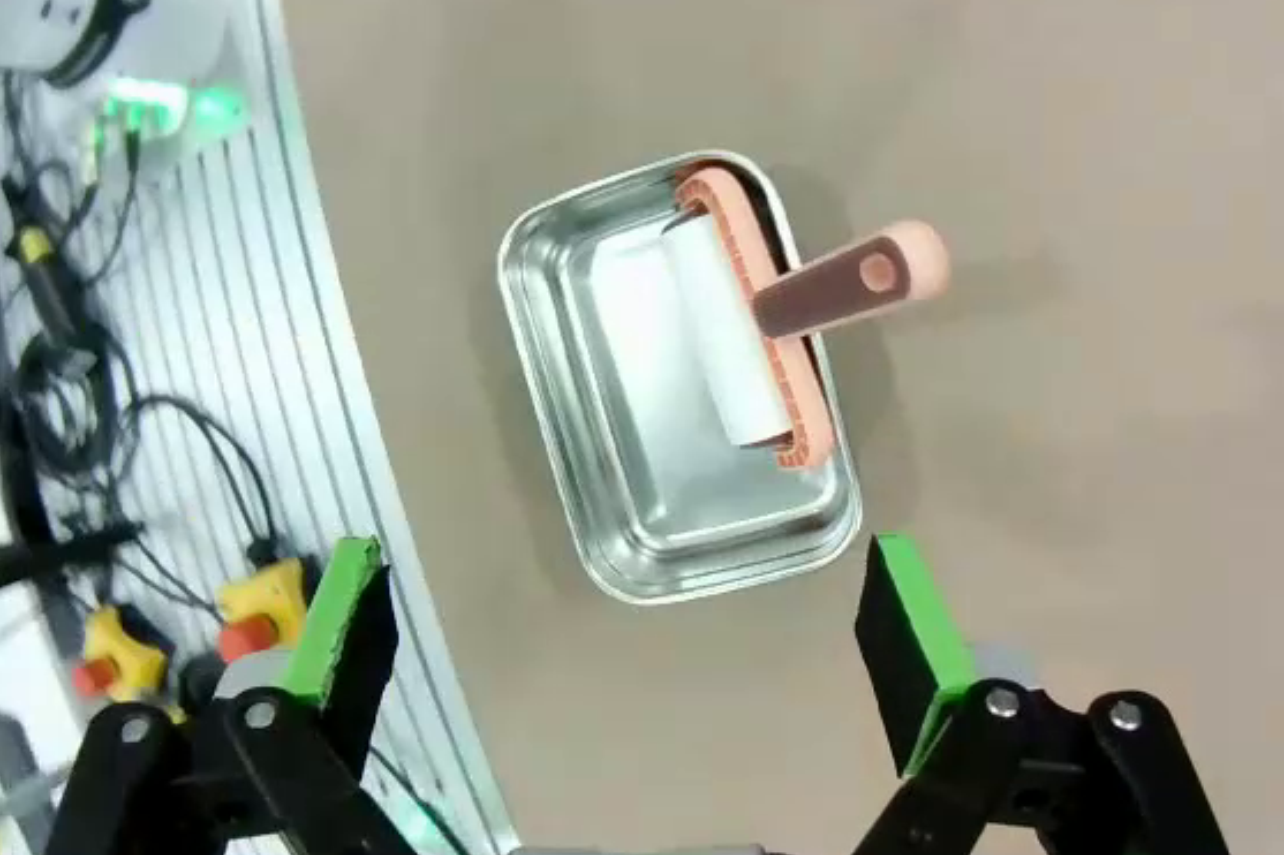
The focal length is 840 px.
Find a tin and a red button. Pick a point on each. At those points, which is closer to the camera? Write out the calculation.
Tin: pixel (674, 388), depth ≈ 40.7 cm
Red button: pixel (91, 676), depth ≈ 60.8 cm
Compare the depths: 40.7 < 60.8
Closer to the camera: tin
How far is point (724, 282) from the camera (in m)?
0.350
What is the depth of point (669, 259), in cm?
36.6
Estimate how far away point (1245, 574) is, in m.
0.344
